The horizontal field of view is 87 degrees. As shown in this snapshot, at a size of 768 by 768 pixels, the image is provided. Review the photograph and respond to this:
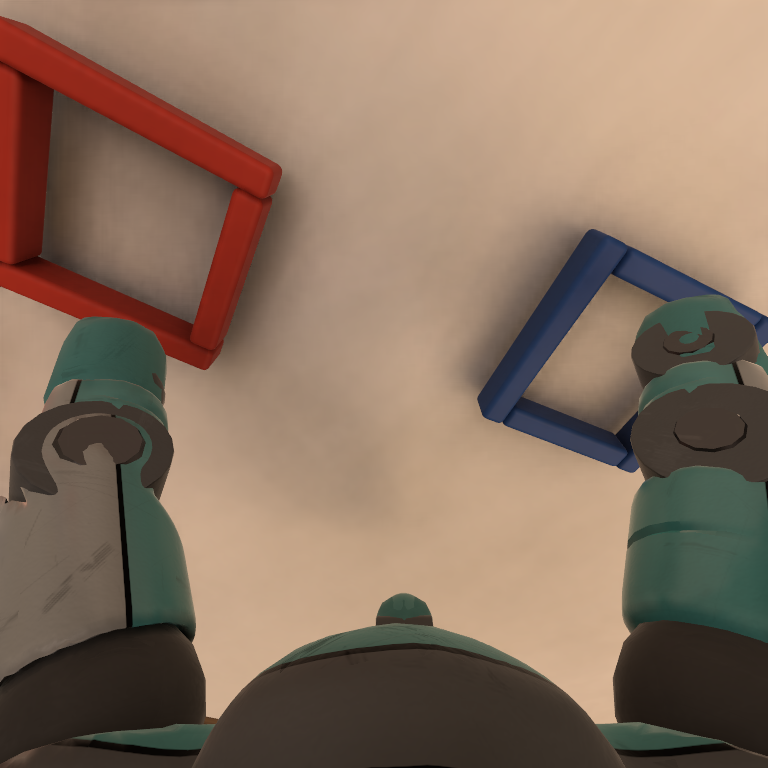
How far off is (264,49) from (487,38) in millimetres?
62

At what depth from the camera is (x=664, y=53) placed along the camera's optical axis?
0.366ft

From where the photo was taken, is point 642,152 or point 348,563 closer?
point 642,152

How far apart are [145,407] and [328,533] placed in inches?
6.17

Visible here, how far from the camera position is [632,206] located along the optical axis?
132 millimetres

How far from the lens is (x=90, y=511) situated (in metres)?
0.059

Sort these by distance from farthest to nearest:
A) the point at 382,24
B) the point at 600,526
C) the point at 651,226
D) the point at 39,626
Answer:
the point at 600,526
the point at 651,226
the point at 382,24
the point at 39,626

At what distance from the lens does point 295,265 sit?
0.143m

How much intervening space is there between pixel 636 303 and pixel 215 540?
23.2 cm

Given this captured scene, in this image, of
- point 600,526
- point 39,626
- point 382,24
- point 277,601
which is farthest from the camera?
point 277,601

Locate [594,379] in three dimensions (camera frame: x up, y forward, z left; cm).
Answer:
(0.2, 16.6, -8.7)

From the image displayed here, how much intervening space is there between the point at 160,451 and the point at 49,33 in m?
0.126

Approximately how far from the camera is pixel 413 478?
0.644 feet

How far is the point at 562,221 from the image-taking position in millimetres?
135

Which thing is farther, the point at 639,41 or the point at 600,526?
the point at 600,526

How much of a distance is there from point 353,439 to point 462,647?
154 mm

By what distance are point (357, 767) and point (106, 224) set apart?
0.543ft

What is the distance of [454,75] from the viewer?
4.52 inches

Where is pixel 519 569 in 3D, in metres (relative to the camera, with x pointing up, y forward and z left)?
(-0.107, 0.233, -0.078)

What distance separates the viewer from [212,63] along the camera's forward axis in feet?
0.374

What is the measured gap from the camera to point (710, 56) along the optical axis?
0.367 ft

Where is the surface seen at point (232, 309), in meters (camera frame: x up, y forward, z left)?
(0.025, 0.138, 0.052)

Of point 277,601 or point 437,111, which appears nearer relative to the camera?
point 437,111
